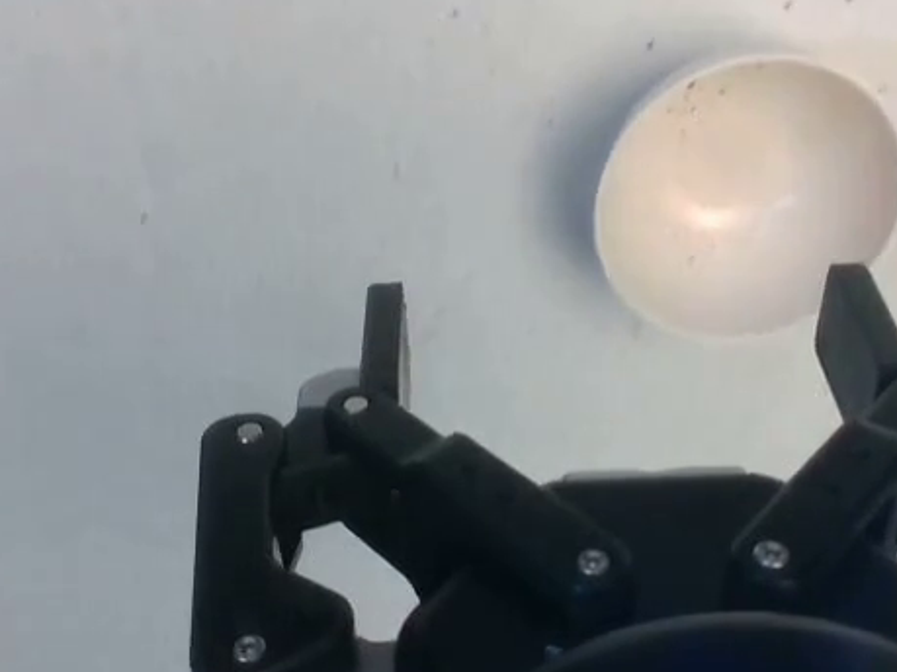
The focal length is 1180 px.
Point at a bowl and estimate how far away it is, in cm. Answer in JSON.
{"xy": [749, 190], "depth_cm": 50.2}
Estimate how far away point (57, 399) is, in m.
0.593
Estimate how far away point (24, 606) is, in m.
0.685
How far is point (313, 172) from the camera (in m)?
0.515
